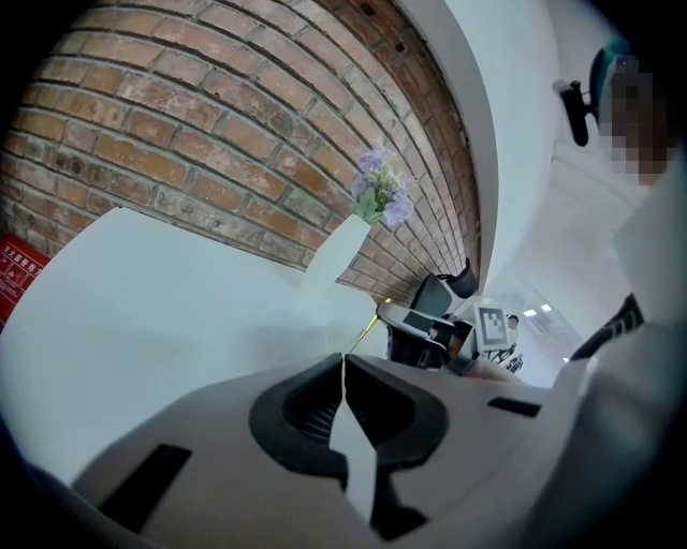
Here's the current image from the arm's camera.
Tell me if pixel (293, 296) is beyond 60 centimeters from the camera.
nope

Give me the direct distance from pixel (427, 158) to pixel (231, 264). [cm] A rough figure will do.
61 centimeters

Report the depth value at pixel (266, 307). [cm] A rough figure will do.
28 centimeters

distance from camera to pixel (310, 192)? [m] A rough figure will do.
0.34 meters

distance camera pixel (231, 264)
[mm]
294 millimeters

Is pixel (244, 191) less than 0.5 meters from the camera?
yep

